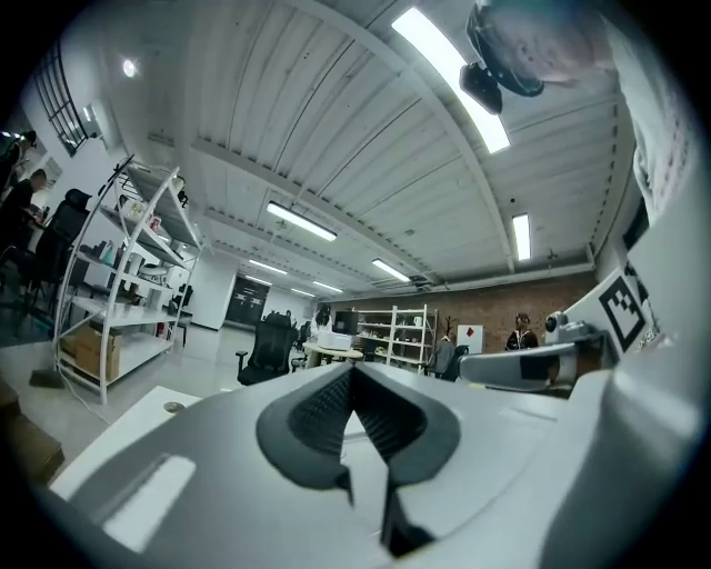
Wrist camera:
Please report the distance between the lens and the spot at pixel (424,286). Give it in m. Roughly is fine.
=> 3.29m
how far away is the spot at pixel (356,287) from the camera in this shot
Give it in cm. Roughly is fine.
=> 427cm
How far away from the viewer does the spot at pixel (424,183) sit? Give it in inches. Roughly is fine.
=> 54in
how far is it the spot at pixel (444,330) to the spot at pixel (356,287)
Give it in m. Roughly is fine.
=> 2.31m
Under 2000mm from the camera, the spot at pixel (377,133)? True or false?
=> true
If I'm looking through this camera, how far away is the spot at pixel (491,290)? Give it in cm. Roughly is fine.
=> 251cm
